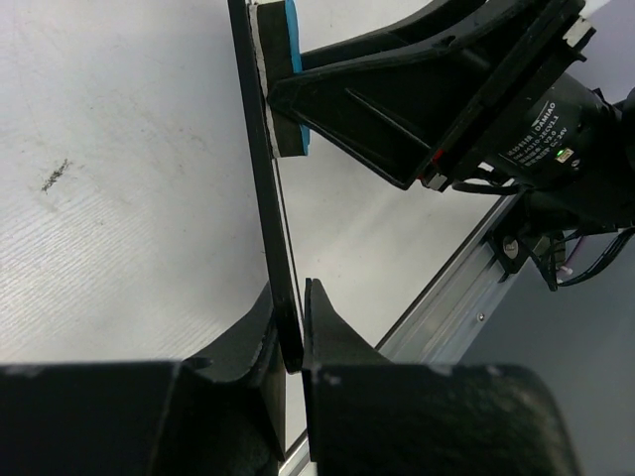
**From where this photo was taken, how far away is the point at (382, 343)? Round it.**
16in

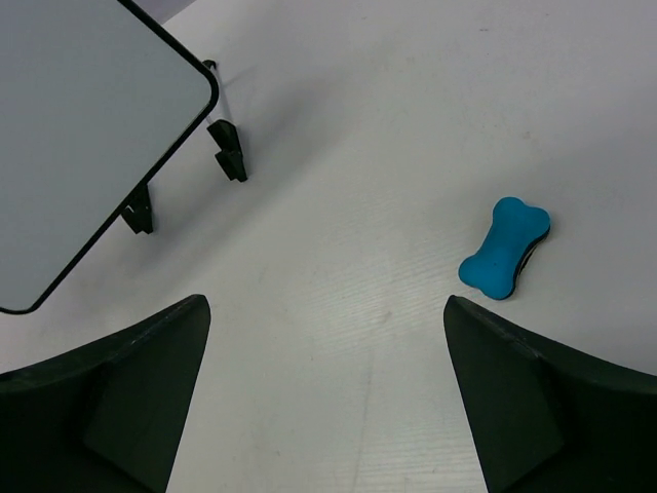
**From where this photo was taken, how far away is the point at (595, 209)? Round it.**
11in

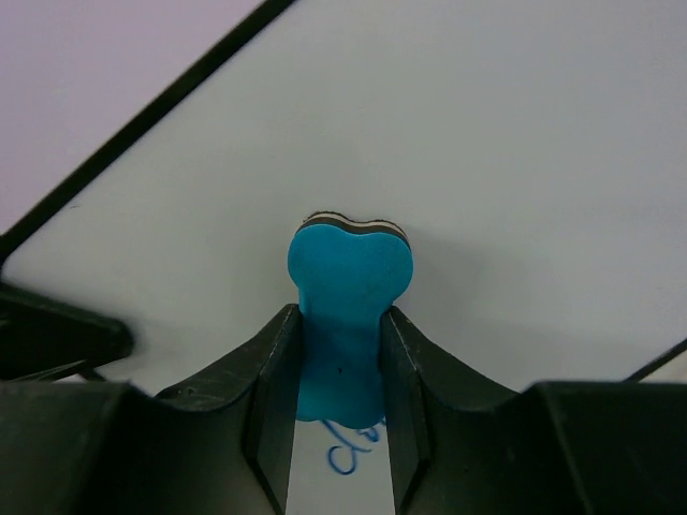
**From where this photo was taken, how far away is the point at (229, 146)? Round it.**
6in

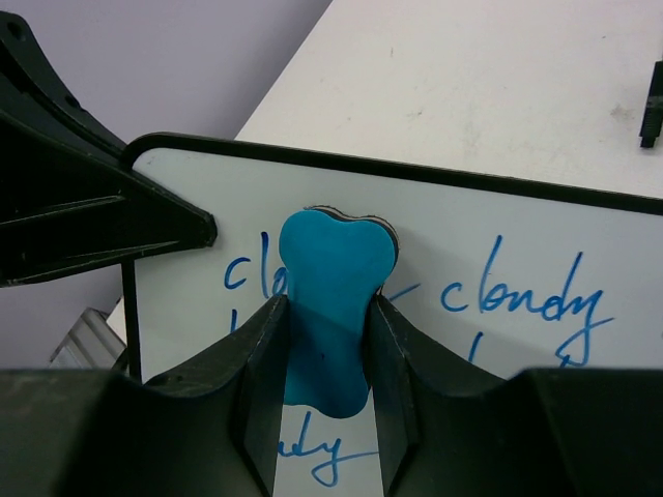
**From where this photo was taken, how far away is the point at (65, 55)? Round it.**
19in

